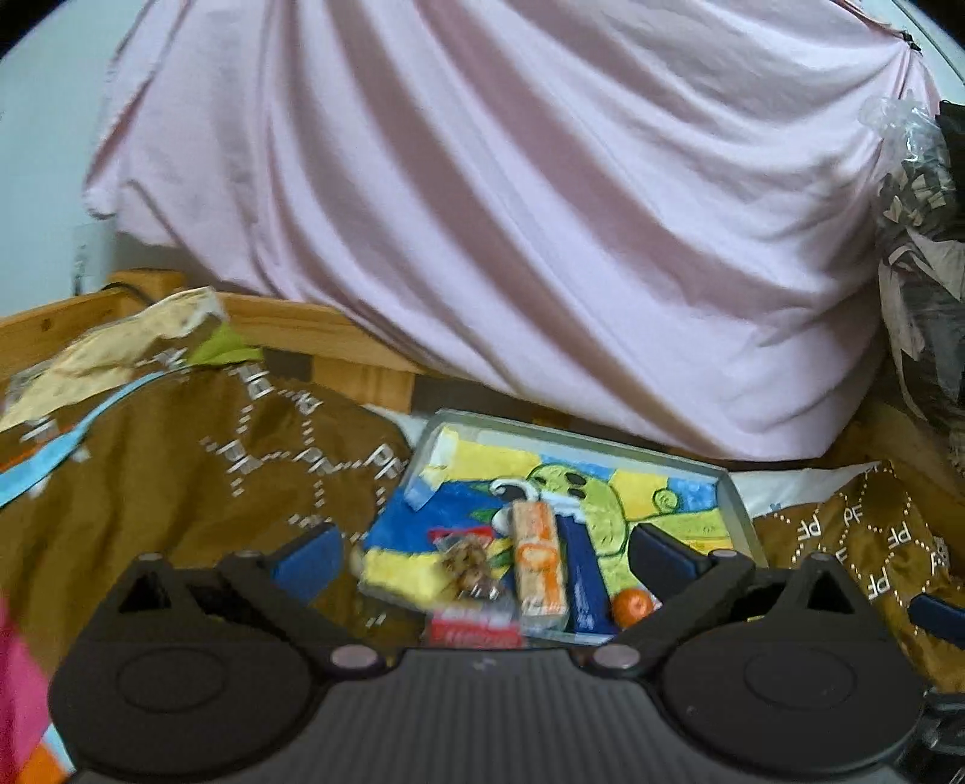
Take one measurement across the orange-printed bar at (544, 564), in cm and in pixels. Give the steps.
Actual size: about 3.9 cm
Endpoints: (514, 568), (563, 563)
Size in pixels = sqrt((563 - 514)^2 + (568 - 563)^2) = 49 px
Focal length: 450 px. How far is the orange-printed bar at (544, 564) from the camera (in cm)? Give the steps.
Distance = focal length * actual size / size in pixels = 450 * 3.9 / 49 = 35.8 cm
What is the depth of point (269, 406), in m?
0.357
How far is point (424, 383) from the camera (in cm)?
50.4
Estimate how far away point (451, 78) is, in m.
0.384
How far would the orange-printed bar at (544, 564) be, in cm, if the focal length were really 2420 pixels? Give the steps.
Distance = focal length * actual size / size in pixels = 2420 * 3.9 / 49 = 192.6 cm
